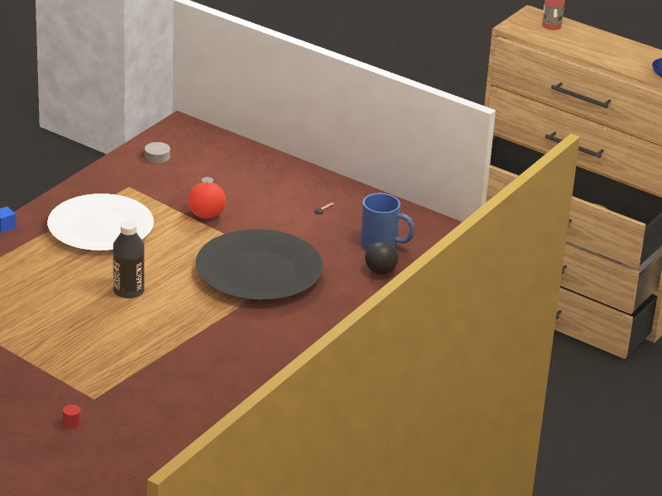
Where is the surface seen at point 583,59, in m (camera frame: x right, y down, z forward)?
(0.642, -0.478, 5.217)

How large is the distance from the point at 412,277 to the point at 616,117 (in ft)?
6.11

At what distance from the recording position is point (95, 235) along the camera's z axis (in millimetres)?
4035

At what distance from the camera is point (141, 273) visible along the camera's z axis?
3853 mm

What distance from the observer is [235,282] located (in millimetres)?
3921

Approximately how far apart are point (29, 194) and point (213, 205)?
1979 millimetres

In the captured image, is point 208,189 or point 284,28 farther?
point 284,28

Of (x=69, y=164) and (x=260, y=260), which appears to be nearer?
(x=260, y=260)

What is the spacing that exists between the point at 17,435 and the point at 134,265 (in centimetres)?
46.3

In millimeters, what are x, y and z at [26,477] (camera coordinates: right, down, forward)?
(-507, 382, 3415)

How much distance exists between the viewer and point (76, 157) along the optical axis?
6134mm

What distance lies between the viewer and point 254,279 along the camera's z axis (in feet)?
12.91

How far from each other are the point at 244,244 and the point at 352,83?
411 mm

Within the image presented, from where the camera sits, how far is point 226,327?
3802 mm

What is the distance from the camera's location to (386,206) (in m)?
4.06

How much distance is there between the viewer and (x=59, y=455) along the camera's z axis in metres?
3.47

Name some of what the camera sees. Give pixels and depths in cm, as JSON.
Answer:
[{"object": "mug", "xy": [382, 221], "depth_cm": 399.5}, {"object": "plate", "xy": [97, 220], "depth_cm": 408.1}]

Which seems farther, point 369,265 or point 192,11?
point 192,11
